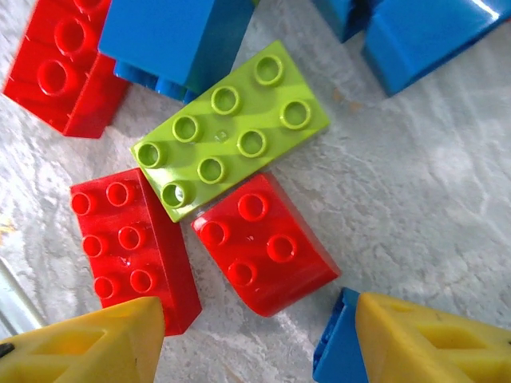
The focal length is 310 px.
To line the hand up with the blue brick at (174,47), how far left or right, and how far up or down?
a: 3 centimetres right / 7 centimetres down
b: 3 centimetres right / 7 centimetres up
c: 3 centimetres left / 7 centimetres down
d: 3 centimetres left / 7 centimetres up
d: 3 centimetres left / 7 centimetres up
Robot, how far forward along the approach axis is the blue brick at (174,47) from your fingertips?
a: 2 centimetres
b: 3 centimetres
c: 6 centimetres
b: 3 centimetres
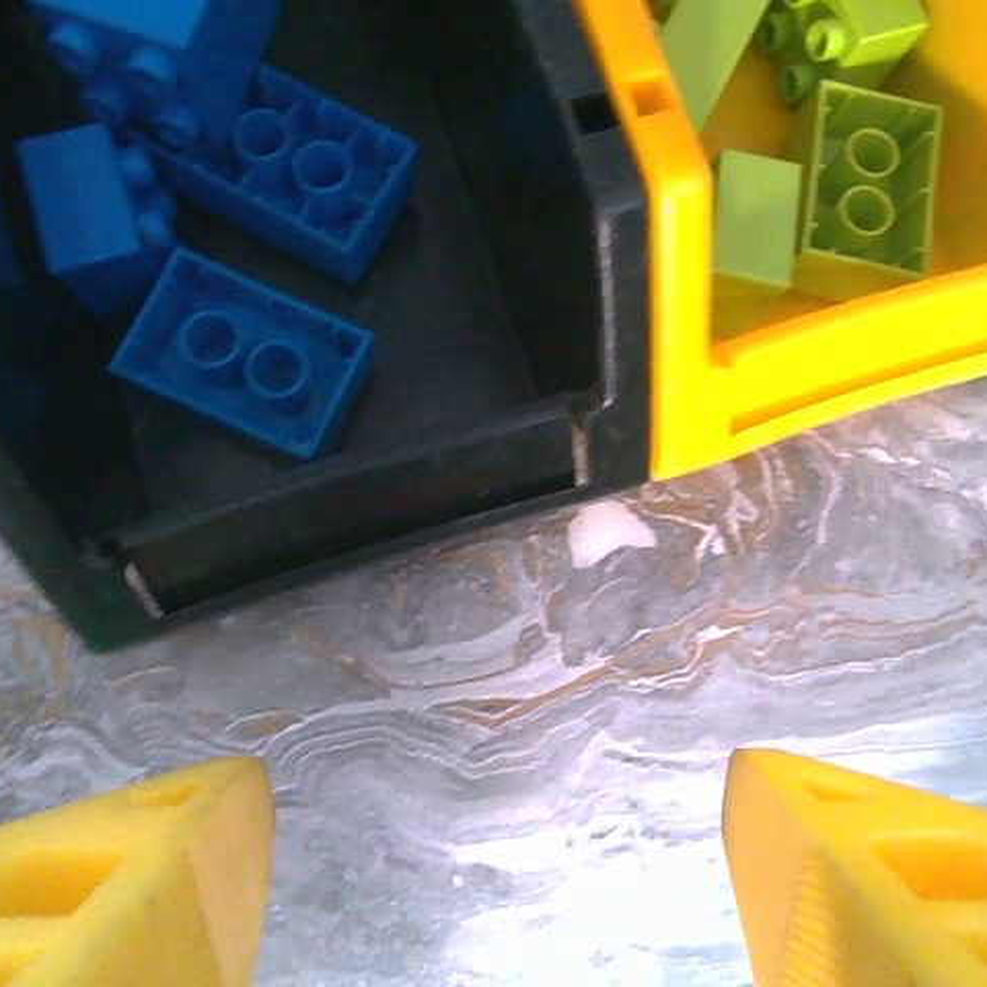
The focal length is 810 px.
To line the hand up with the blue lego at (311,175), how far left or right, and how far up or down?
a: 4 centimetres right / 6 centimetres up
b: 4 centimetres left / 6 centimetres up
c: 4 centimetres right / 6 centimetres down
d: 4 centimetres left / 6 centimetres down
b: 4 centimetres left / 6 centimetres up
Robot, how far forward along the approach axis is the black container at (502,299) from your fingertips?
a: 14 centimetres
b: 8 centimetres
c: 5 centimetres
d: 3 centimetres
a: 14 centimetres
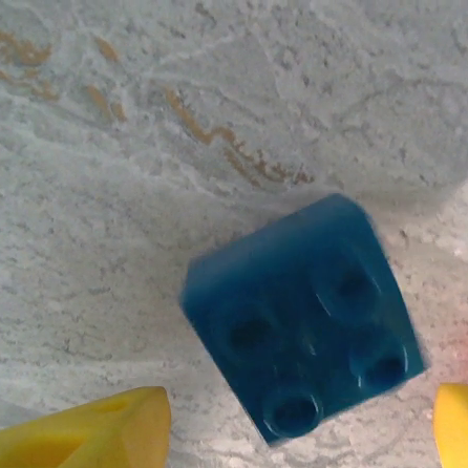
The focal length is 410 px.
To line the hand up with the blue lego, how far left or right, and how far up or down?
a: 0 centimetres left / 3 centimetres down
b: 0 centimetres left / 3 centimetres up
b: 0 centimetres left / 3 centimetres up
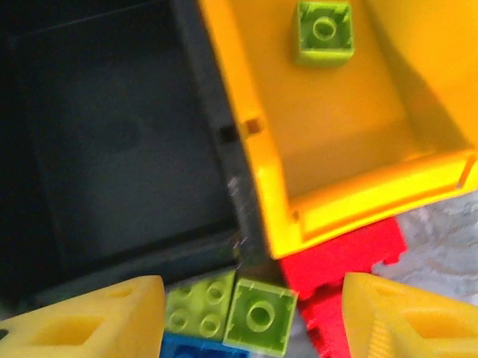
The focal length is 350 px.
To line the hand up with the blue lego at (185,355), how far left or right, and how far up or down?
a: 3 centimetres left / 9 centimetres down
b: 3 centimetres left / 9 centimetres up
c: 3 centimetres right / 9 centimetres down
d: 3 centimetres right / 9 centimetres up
a: 3 centimetres left / 9 centimetres down
